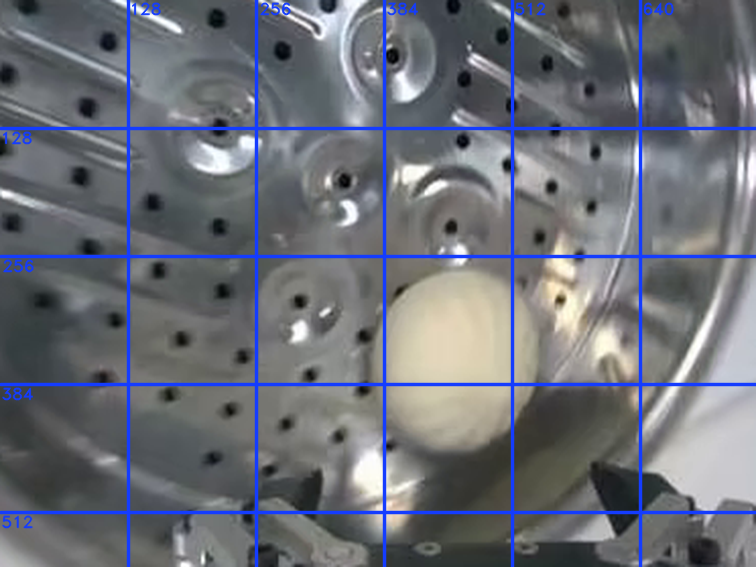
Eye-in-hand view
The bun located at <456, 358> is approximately 7 centimetres in width.
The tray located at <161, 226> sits 25 centimetres from the camera.
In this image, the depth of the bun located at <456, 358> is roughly 27 centimetres.
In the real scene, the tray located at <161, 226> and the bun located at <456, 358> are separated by 12 centimetres, point to point.
